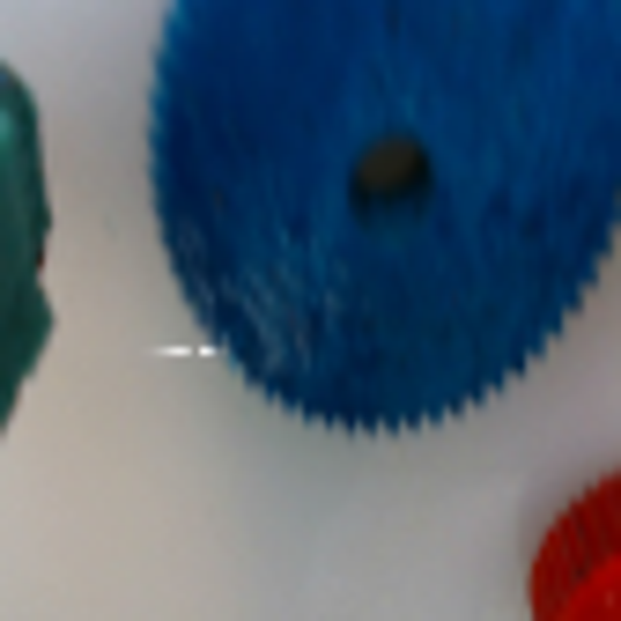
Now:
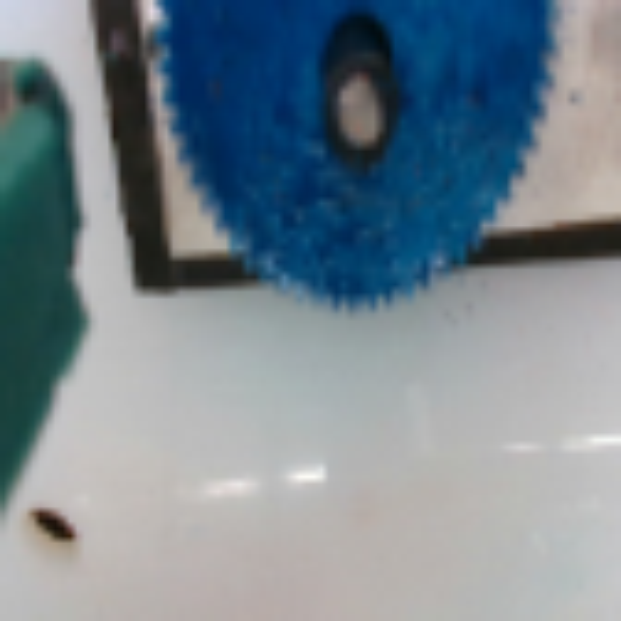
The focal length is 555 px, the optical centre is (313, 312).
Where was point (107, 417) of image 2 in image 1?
[55, 484]
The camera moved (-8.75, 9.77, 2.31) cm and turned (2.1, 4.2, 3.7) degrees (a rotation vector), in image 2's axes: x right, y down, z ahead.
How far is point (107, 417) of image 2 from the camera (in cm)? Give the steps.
In image 1: (55, 484)
Lens distortion: too large to triangulate
Depth ≈ 37.7 cm
